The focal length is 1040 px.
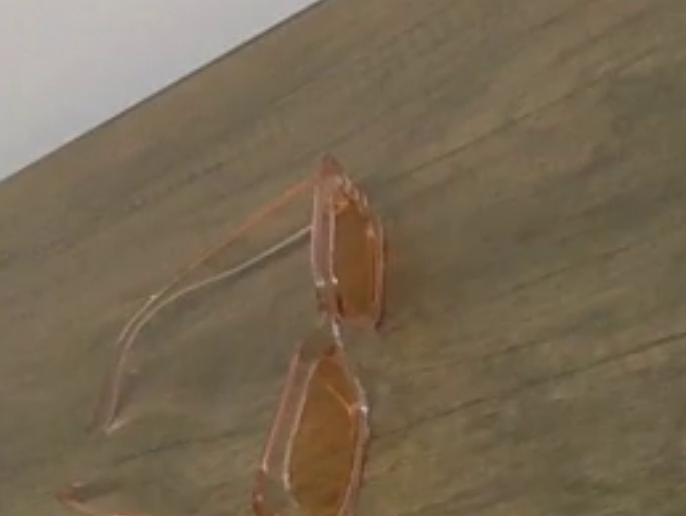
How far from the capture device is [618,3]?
41.4cm

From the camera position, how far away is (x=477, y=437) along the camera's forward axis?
0.322 meters

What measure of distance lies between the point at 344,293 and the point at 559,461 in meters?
0.092

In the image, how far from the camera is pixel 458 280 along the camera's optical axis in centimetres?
36.8

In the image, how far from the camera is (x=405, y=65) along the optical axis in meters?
0.472

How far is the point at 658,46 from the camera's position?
1.265 ft

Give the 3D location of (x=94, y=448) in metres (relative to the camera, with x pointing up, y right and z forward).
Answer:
(-0.077, -0.101, 0.423)

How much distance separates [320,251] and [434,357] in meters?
0.052

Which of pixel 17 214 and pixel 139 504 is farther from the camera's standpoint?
pixel 17 214

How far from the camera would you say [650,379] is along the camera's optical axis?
0.991ft

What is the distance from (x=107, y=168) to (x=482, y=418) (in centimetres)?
31.9

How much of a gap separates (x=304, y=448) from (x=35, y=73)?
1.282ft

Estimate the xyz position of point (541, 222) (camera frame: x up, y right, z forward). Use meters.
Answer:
(0.013, 0.067, 0.363)

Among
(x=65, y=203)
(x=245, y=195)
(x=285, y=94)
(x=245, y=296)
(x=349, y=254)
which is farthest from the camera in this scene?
(x=65, y=203)

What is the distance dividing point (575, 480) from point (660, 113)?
13.8 cm

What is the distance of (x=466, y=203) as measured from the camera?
0.390 metres

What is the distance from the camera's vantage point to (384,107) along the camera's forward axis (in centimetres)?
46.0

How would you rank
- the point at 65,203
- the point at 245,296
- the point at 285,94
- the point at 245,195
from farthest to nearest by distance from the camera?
the point at 65,203
the point at 285,94
the point at 245,195
the point at 245,296

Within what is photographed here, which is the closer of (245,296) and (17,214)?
(245,296)

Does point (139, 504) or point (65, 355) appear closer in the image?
point (139, 504)

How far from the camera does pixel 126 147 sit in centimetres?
57.9

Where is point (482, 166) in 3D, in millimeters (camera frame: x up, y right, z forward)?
(35, 52, 398)

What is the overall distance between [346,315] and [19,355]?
21.8 centimetres
